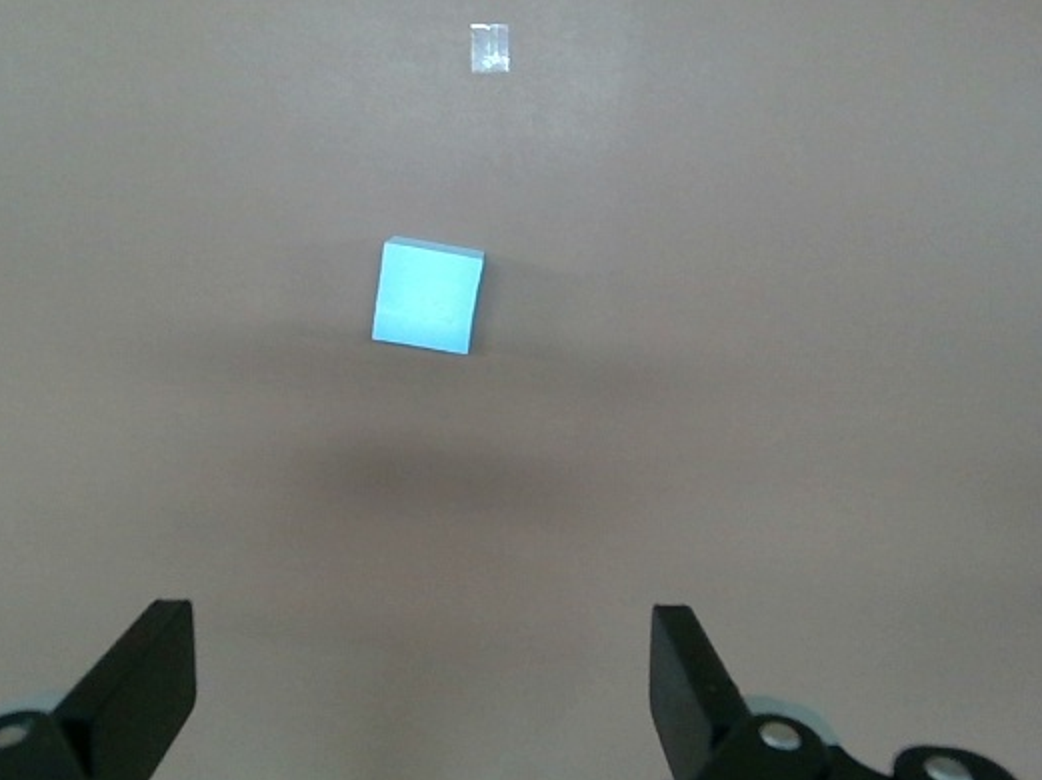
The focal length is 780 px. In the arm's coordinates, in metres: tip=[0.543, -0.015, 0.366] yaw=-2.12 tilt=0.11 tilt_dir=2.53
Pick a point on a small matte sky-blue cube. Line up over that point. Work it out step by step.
Small matte sky-blue cube: at (425, 303)
Spot straight below the gripper: (460, 325)
Gap right in the image ~ -0.021 m
Gap up in the image ~ 0.015 m
Image right, in the arm's axes = (cos(yaw), sin(yaw)) = (cos(-2.12), sin(-2.12)) = (-0.522, -0.853)
Image up, in the arm's axes = (-sin(yaw), cos(yaw)) = (0.853, -0.522)
Move = gap right * image right + gap up * image up = -0.021 * (-0.522, -0.853) + 0.015 * (0.853, -0.522) = (0.024, 0.010) m
Target = tip + move = (0.543, -0.015) + (0.024, 0.010) = (0.567, -0.005) m
Length of the move = sqrt(0.024**2 + 0.010**2) = 0.026 m
Lined up before the move (within 0.02 m)? 0.026 >= 0.02, so no
